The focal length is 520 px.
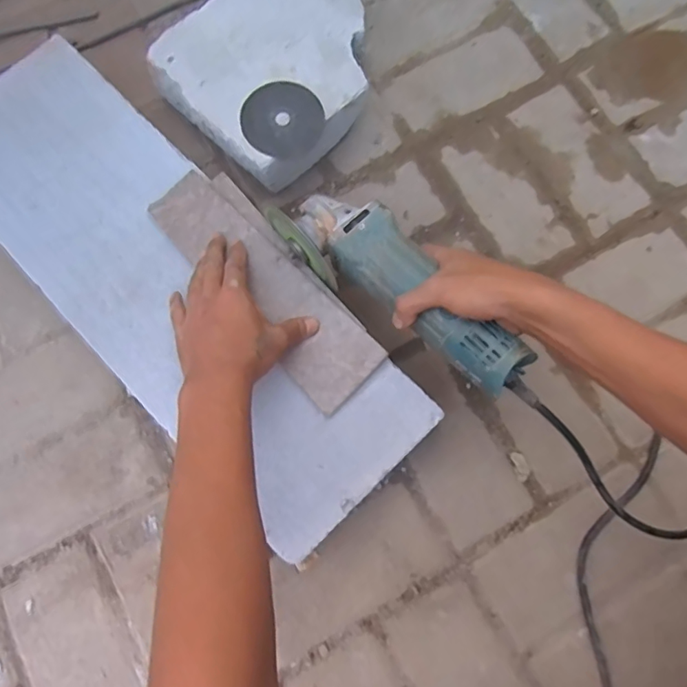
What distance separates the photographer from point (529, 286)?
1.274 ft

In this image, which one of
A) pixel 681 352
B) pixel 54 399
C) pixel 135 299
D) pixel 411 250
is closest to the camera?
pixel 681 352

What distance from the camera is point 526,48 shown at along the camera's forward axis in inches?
25.35

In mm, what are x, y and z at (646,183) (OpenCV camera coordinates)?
(361, -191, 615)

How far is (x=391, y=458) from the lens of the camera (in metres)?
0.47

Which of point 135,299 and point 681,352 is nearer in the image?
point 681,352

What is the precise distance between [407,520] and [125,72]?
62.9cm

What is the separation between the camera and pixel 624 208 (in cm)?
60.8

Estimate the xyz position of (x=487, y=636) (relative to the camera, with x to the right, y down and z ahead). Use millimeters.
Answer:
(142, 289, 509)

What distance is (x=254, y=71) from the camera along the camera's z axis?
554mm

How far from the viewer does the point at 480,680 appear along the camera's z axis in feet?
1.65

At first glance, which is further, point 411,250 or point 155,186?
point 155,186

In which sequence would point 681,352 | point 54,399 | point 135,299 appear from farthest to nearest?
1. point 54,399
2. point 135,299
3. point 681,352

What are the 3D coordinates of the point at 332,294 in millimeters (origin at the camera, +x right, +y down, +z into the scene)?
(-10, -47, 497)

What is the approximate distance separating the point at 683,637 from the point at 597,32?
2.295 ft

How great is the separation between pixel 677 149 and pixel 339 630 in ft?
2.18

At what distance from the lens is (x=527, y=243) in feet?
1.97

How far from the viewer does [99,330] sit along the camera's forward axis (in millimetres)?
495

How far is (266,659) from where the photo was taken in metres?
0.26

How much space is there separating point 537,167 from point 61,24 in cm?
61.1

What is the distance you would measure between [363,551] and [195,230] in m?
0.36

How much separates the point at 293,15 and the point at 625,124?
0.42m

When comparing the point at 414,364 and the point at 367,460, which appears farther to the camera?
the point at 414,364
